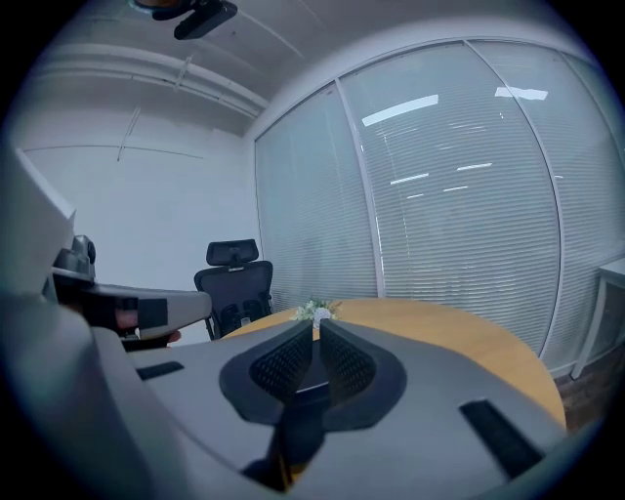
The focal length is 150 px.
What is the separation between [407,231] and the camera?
0.66m

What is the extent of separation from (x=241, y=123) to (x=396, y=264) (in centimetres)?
234.2

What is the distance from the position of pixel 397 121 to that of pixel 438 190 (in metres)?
0.45

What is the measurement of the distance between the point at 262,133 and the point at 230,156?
0.43 meters

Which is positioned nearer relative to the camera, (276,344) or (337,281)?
(276,344)

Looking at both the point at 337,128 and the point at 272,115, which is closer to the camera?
the point at 337,128

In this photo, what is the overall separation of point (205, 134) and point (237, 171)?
56.3cm

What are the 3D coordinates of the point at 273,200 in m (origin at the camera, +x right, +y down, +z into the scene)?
(-0.355, -0.423, 1.204)

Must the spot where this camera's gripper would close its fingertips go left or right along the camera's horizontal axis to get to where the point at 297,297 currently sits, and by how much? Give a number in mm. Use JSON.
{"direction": "left", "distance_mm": 137}

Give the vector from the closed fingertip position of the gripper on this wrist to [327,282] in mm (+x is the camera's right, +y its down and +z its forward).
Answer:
(88, 164, 859)

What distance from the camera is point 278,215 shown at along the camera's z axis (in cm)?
118.2

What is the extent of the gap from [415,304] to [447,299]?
0.635 feet

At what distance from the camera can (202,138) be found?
1.08 metres

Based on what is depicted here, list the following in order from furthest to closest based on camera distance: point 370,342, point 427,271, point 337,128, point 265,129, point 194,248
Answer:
1. point 265,129
2. point 194,248
3. point 337,128
4. point 427,271
5. point 370,342

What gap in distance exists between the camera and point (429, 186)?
56.9 cm

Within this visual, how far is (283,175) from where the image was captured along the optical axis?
1.12m

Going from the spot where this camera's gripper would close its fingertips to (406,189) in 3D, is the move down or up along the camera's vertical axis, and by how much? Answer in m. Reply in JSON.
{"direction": "up", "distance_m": 0.351}

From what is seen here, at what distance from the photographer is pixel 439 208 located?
55.3 centimetres

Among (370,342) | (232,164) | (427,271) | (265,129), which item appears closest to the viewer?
(370,342)

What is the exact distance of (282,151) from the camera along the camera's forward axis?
1.10 m

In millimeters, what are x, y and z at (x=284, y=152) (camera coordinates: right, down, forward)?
(-257, -814, 1093)

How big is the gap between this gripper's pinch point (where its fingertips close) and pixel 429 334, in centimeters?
46.1

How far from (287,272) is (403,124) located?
1263 mm

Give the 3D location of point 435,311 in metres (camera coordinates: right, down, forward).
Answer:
(0.461, 0.236, 0.455)

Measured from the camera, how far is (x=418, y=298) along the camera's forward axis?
0.64 m

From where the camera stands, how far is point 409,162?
606 millimetres

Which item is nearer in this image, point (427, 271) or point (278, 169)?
point (427, 271)
